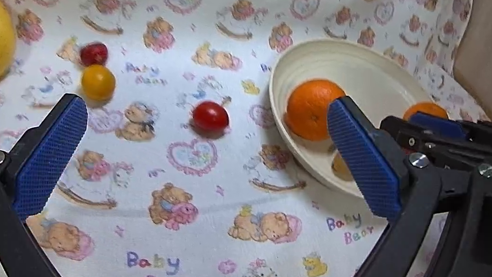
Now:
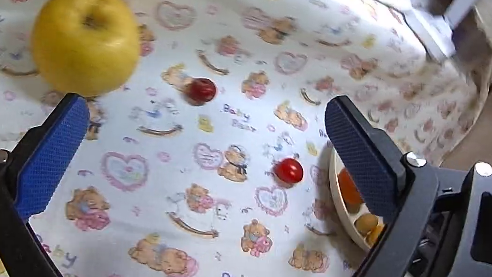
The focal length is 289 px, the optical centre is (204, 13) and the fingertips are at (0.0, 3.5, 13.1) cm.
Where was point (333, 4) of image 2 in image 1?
out of view
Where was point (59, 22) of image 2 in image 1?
out of view
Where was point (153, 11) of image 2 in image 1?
out of view
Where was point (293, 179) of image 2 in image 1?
[217, 124]
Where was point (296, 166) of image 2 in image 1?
[215, 109]
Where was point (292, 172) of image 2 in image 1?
[212, 116]
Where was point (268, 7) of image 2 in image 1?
out of view
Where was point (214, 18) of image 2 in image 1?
out of view
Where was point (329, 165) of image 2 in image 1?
[270, 99]
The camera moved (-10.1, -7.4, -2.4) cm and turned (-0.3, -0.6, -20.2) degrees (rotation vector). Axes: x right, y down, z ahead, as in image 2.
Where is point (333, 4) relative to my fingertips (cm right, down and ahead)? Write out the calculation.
Same point in image 1: out of view, so can't triangulate
Depth by eye ~ 25.1 cm
Right of the camera ~ 12.0 cm
Down from the camera ~ -0.8 cm
Offset = (right, down, depth) - fingertips = (12.0, -0.8, 25.1) - (0.0, 3.5, 13.1) = (12.0, -4.3, 12.0) cm
Would closing now pinch that exact spot? no
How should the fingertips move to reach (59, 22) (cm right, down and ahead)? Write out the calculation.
Same point in image 1: out of view, so can't triangulate
Depth by eye ~ 17.7 cm
Right of the camera ~ -9.8 cm
Down from the camera ~ 0.6 cm
Offset = (right, down, depth) - fingertips = (-9.8, 0.6, 17.7) - (0.0, 3.5, 13.1) = (-9.8, -2.9, 4.6) cm
Would closing now pinch that exact spot? no
